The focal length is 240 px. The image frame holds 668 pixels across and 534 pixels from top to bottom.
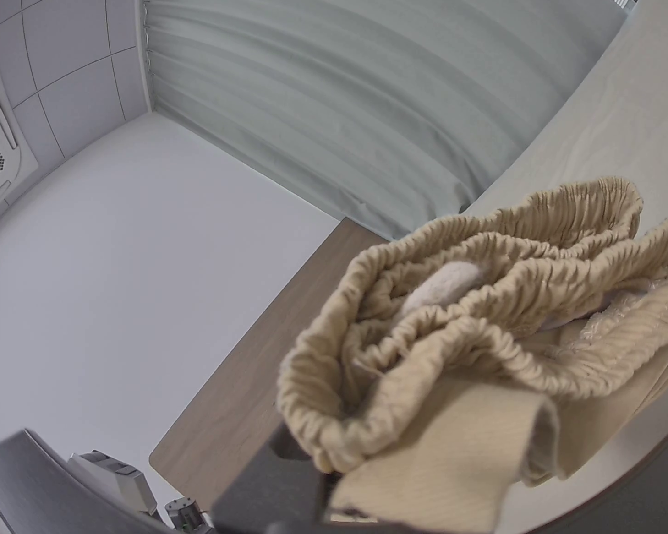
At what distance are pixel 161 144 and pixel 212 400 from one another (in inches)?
68.81

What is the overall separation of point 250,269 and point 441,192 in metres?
0.96

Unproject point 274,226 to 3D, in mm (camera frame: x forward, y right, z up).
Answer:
(1291, -330, 220)

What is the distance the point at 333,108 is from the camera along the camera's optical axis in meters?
0.93

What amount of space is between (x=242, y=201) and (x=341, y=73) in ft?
2.88

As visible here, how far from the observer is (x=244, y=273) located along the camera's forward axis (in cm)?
111.6

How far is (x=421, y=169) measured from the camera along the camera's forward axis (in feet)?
3.04

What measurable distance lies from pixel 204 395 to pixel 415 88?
140.3 cm

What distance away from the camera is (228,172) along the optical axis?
1.41 m

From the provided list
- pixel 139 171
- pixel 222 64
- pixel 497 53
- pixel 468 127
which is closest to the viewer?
pixel 497 53

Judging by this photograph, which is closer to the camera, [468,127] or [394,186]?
[468,127]

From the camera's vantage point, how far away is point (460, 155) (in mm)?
825

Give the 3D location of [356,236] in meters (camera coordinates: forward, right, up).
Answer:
(1.302, 0.125, 0.167)

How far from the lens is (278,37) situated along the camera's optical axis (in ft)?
2.52

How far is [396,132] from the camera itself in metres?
0.86

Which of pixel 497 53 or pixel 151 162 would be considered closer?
pixel 497 53

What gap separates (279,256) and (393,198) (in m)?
0.65

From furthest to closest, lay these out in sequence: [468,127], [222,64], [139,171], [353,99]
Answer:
[139,171], [222,64], [353,99], [468,127]

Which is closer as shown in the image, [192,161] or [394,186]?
[394,186]

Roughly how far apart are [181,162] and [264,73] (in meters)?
0.85

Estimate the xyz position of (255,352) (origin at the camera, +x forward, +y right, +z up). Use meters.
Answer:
(0.920, -0.317, -0.345)

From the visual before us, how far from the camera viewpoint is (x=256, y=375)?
875 mm

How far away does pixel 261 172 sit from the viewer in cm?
142.7
